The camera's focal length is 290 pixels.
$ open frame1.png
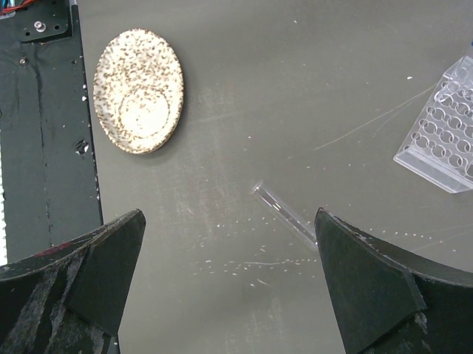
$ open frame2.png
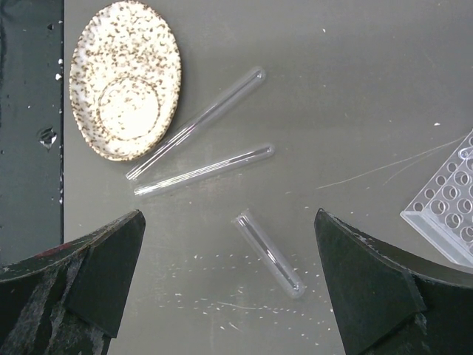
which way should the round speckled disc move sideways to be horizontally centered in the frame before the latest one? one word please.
right
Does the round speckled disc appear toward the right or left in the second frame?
left
